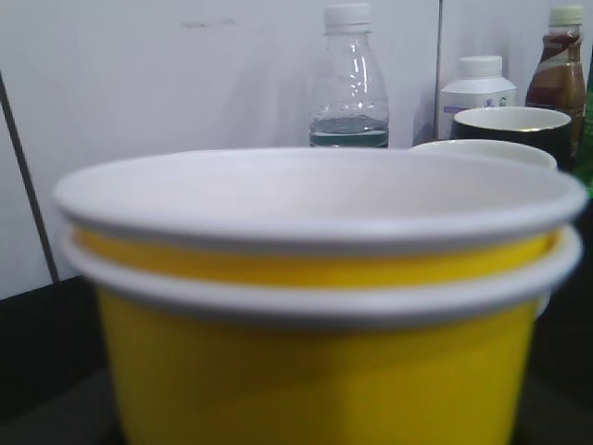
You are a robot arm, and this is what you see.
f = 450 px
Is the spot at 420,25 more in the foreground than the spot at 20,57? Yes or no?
No
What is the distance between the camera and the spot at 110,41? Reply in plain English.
The spot at 110,41 sits 322 mm from the camera.
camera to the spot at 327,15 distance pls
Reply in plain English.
The spot at 327,15 appears at a camera distance of 301 mm.
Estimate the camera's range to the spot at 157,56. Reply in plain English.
The spot at 157,56 lies at roughly 342 mm from the camera.
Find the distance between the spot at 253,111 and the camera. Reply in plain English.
The photo places the spot at 253,111 at a depth of 394 mm.
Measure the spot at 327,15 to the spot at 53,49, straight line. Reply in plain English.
The vector from the spot at 327,15 to the spot at 53,49 has a length of 183 mm.
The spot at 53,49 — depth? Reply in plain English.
The camera sees the spot at 53,49 at a depth of 304 mm.
